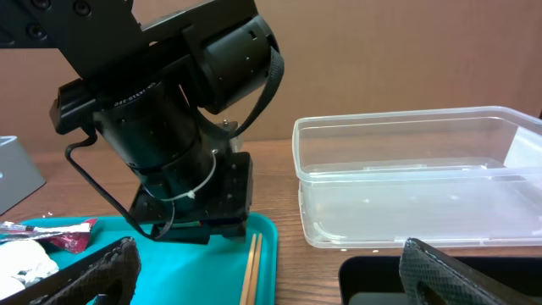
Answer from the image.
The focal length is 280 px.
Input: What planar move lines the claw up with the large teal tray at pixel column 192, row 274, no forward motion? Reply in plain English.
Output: Shift 3.5in to the left and 7.5in down.
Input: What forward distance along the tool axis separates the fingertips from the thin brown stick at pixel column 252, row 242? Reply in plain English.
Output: 7.7in more.
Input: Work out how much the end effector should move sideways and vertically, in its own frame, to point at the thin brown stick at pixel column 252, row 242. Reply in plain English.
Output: Go 0.8in to the left and 7.0in down.
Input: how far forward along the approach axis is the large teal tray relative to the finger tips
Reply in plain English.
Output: Estimated 6.2in.
